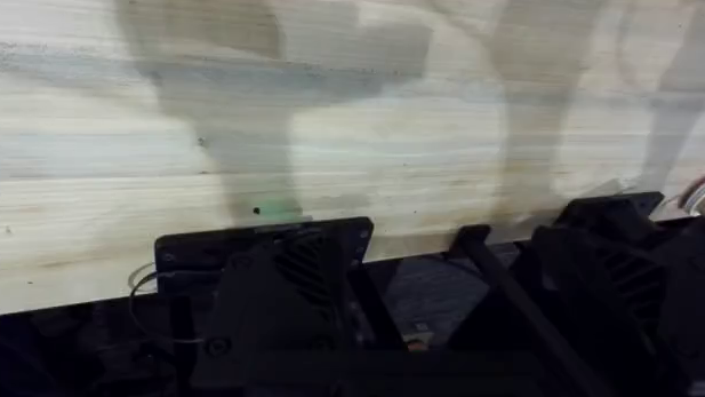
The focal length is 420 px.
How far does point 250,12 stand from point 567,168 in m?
0.41

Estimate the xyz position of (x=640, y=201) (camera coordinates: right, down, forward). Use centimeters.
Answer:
(41.4, 0.5, 60.5)

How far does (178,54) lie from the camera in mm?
256

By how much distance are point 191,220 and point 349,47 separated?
0.607 ft

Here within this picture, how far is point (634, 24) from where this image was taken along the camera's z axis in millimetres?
385

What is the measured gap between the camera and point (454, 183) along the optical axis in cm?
43.6

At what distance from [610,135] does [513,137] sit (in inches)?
5.82

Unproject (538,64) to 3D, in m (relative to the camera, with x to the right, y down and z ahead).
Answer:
(0.165, -0.118, 0.374)

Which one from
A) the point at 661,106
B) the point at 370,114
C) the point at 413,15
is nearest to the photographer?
the point at 413,15

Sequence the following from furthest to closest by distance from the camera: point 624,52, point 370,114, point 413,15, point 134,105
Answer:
point 624,52 > point 370,114 > point 413,15 > point 134,105

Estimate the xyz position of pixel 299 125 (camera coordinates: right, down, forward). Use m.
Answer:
(-0.041, -0.056, 0.321)

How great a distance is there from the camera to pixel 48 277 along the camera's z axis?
0.32 metres

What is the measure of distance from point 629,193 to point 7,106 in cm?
69.2

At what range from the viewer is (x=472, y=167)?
1.413 ft

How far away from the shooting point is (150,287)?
36.5 centimetres

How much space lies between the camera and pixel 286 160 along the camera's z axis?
1.108 feet

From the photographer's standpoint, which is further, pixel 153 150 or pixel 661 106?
pixel 661 106

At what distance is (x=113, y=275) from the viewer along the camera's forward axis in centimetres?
34.5

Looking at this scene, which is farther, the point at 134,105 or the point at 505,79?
the point at 505,79

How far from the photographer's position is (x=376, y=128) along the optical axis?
0.35 meters

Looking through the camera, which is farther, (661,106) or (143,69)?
(661,106)

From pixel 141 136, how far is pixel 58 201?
0.08 meters
